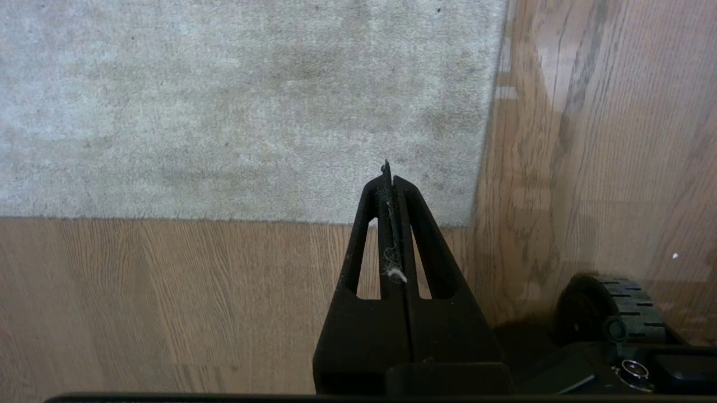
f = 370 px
- Say the depth of the surface at (x=195, y=160).
Options: 47.9 centimeters | 74.4 centimeters
- 47.9 centimeters
- Could you estimate how far the floor at (x=140, y=307) is from the camera?
Options: 124.7 centimeters | 59.3 centimeters | 551.2 centimeters | 262.2 centimeters
- 59.3 centimeters
- Estimate how far from the lens the surface at (x=79, y=137) is.
Options: 132.3 centimeters | 47.6 centimeters | 79.4 centimeters
- 47.6 centimeters
- Camera-to-surface at (x=552, y=274) range?
Options: 54.4 centimeters | 108.5 centimeters
- 54.4 centimeters
- Straight-line distance, the floor at (x=140, y=307) to the surface at (x=470, y=112)?
Options: 27.2 centimeters | 59.1 centimeters
- 59.1 centimeters
- Tell me if the surface at (x=470, y=112) is nearer to the camera than 70 centimeters.
Options: No | Yes
- Yes
- Looking at this photo, what's the depth of the surface at (x=345, y=105)?
Options: 44.9 centimeters | 70.0 centimeters | 28.9 centimeters | 18.5 centimeters
- 44.9 centimeters
- Depth of the surface at (x=177, y=228) from the viewer?
Options: 35.8 centimeters | 52.8 centimeters | 77.8 centimeters
- 52.8 centimeters
